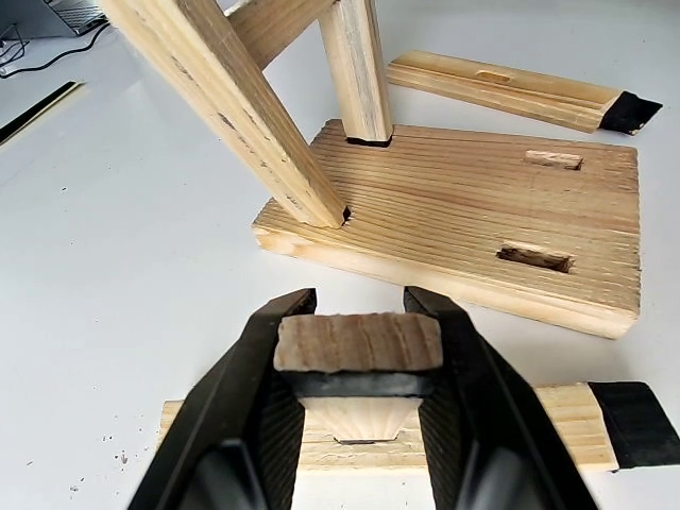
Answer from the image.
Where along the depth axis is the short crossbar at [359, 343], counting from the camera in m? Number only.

0.064

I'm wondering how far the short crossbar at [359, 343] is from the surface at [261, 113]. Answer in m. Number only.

0.117

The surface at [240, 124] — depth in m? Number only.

0.142

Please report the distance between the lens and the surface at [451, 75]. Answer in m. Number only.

0.285

